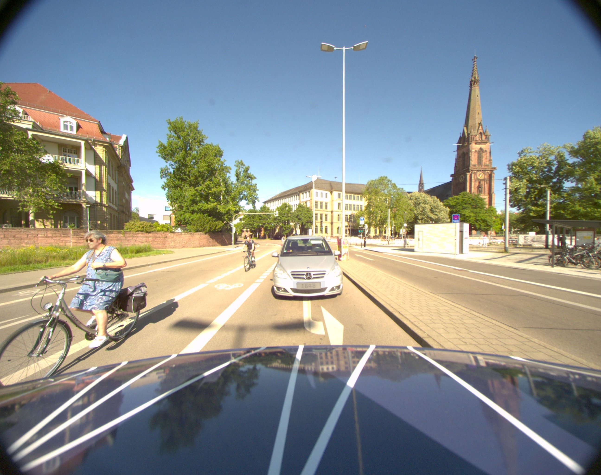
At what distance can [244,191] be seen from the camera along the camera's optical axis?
36481mm

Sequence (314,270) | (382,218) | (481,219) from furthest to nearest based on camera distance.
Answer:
(481,219) → (382,218) → (314,270)

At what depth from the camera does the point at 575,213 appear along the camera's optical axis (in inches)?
1552

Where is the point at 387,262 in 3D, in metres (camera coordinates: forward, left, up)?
(13.36, -5.41, -1.43)

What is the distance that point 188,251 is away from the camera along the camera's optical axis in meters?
23.1

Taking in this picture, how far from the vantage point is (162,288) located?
291 inches

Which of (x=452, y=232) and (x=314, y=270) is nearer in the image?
(x=314, y=270)

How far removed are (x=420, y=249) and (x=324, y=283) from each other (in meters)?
19.7

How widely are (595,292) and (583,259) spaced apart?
6595 mm

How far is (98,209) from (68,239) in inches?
523

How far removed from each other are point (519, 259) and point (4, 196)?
50.9 meters

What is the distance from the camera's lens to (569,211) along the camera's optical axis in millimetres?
36343

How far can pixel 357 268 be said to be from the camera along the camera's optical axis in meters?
9.77

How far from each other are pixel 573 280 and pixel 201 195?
3715 cm

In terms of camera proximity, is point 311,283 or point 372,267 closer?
point 311,283

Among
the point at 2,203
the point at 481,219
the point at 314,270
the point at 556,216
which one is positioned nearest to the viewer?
the point at 314,270

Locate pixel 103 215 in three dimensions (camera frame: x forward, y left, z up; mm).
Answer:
(31069, 29211, 3519)

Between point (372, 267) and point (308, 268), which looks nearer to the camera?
point (308, 268)

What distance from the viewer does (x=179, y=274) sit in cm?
1013

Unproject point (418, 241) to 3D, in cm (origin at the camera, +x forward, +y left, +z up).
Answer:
(2106, -1164, -19)

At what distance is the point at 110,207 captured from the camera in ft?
108

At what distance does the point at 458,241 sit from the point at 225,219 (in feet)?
102

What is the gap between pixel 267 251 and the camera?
79.1 feet
